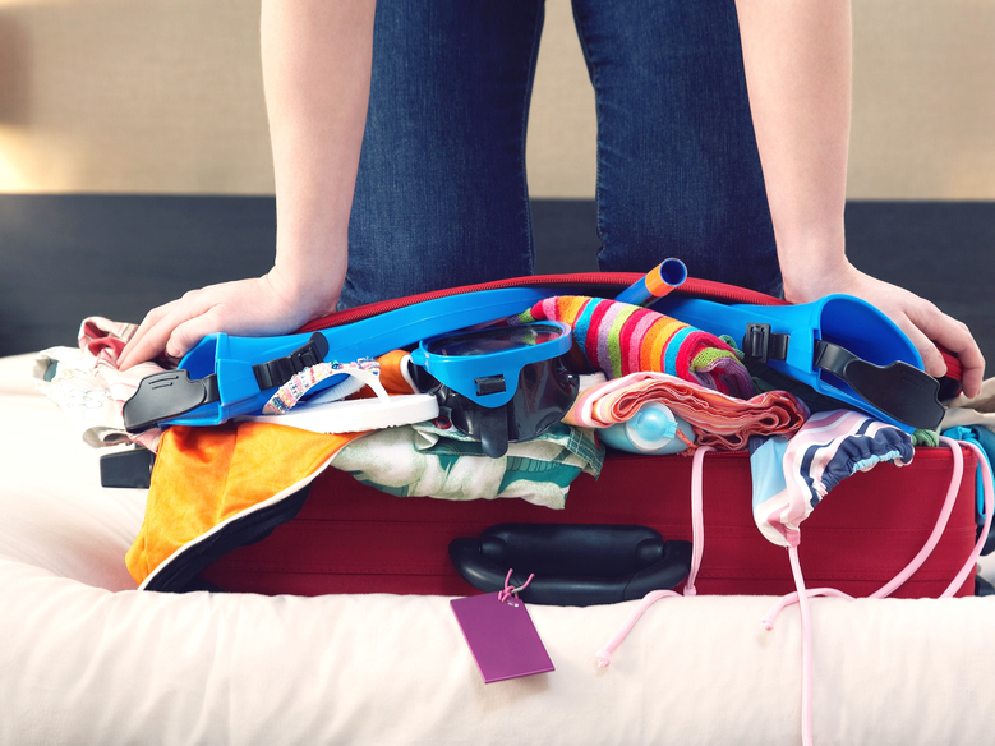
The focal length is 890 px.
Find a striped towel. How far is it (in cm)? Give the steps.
Pixel: (644, 342)
Endpoints: (531, 307), (751, 378)
Span in pixels = sqrt((751 - 531)**2 + (378 - 307)**2) = 231 px
Actual span ~ 19.0 cm
Distance from the camera = focal length * actual span / span in pixels = 890 * 19.0 / 231 = 73.2 cm
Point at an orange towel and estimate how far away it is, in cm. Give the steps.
Pixel: (229, 477)
Endpoints: (127, 556), (400, 377)
Span in pixels = sqrt((400 - 127)**2 + (556 - 377)**2) = 326 px
Actual span ~ 24.1 cm
Distance from the camera = focal length * actual span / span in pixels = 890 * 24.1 / 326 = 65.8 cm
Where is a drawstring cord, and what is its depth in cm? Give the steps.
Pixel: (690, 578)
Endpoints: (603, 667), (708, 447)
Span in pixels = sqrt((708 - 603)**2 + (667 - 447)**2) = 244 px
Actual span ~ 18.9 cm
Distance from the camera = focal length * actual span / span in pixels = 890 * 18.9 / 244 = 68.9 cm
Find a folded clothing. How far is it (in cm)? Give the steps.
Pixel: (469, 464)
Endpoints: (334, 461), (599, 466)
Span in pixels = sqrt((599 - 334)**2 + (466 - 461)**2) = 265 px
Actual span ~ 19.9 cm
Distance from the camera = focal length * actual span / span in pixels = 890 * 19.9 / 265 = 66.8 cm
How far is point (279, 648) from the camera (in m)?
0.569
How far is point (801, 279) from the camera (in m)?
0.773
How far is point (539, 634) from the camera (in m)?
0.590
